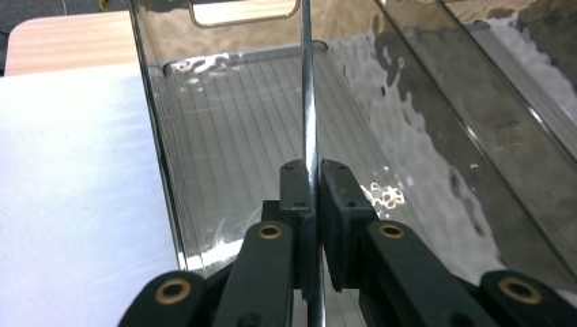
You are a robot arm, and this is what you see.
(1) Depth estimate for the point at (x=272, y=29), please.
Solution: Looks like 25.3 cm.
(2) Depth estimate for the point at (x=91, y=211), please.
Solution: Looks like 18.1 cm.
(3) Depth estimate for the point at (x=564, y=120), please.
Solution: Looks like 27.3 cm.
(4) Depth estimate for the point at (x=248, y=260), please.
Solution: Looks like 6.0 cm.
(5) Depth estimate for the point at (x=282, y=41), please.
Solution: Looks like 26.6 cm.
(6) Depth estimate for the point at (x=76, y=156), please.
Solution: Looks like 19.7 cm.
